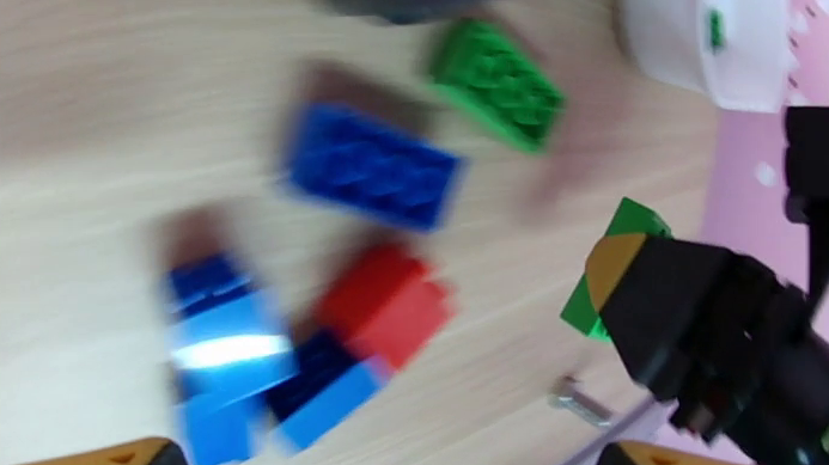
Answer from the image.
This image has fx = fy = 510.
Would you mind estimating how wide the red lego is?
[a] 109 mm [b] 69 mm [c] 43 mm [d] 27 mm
c
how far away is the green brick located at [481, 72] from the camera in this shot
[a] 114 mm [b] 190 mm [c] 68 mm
b
